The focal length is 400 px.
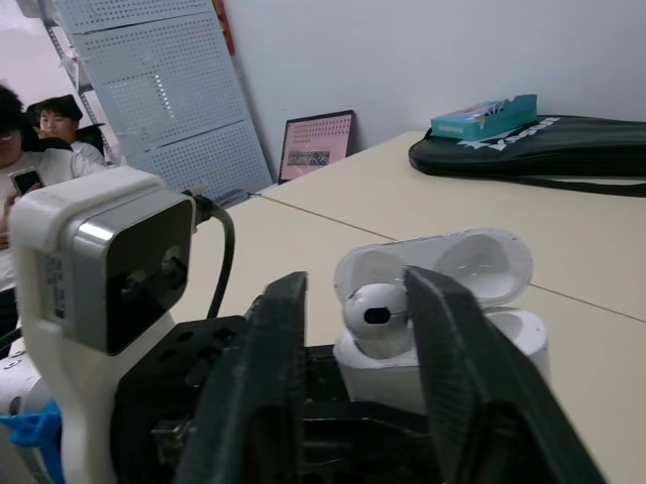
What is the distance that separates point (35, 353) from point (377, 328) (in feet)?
0.296

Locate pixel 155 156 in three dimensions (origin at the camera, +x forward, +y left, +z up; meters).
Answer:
(1.197, 0.524, 0.270)

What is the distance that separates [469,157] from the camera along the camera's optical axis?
1.815 ft

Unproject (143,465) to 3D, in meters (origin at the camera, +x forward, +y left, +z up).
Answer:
(0.111, 0.052, -0.064)

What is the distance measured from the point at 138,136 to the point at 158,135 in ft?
0.189

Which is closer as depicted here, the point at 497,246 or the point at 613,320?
the point at 497,246

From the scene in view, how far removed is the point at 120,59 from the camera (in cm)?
109.2

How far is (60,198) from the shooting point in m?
0.097

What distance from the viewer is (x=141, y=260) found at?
0.350 ft

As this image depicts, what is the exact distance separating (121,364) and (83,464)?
0.027 m

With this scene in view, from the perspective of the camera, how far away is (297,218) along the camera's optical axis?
54.6 cm

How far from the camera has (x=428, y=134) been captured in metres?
0.692

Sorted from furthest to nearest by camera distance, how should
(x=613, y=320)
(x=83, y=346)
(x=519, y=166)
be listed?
(x=519, y=166) > (x=613, y=320) > (x=83, y=346)

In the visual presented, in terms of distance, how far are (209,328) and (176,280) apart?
0.069ft

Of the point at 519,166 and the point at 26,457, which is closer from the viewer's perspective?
the point at 26,457

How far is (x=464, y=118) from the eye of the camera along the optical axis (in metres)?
0.611

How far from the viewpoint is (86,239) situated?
92 mm

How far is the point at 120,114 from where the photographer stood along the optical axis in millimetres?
1129

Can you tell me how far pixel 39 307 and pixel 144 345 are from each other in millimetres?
36

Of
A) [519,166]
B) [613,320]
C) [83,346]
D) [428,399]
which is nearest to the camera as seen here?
[428,399]

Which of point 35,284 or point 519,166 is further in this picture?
point 519,166

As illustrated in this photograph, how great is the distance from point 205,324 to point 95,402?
3.9cm

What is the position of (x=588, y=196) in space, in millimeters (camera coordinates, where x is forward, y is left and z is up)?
(439, -300, 55)
